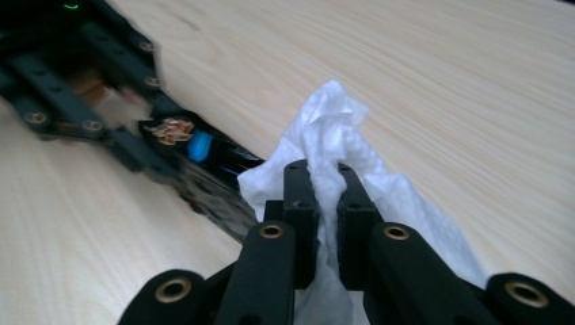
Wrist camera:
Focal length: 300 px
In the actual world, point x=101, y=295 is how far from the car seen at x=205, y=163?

0.101 metres.

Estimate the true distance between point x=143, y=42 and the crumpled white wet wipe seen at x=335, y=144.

0.139 metres.

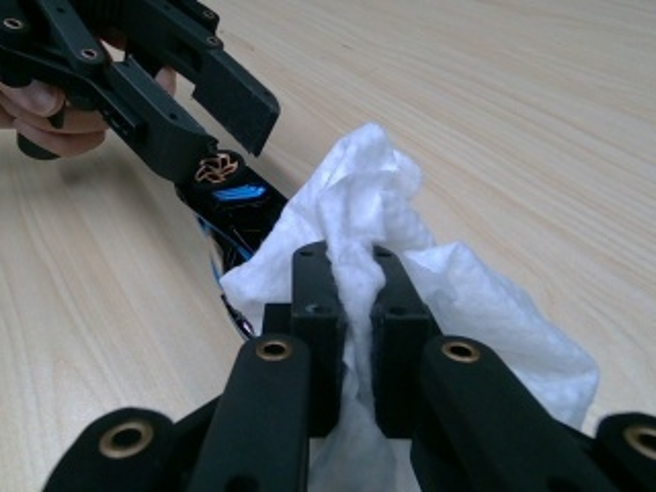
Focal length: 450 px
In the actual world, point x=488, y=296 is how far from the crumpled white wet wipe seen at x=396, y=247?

0.022 metres.

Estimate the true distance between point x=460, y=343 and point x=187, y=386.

0.133 metres.

